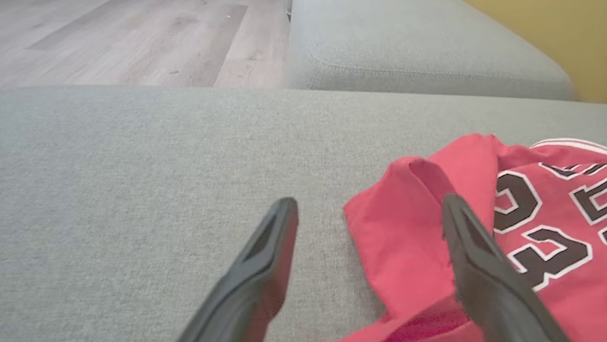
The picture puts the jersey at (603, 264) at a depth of 188 millimeters.
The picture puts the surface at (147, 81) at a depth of 1338 millimeters.
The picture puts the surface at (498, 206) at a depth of 233 millimeters.
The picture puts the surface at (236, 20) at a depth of 2008 millimeters.
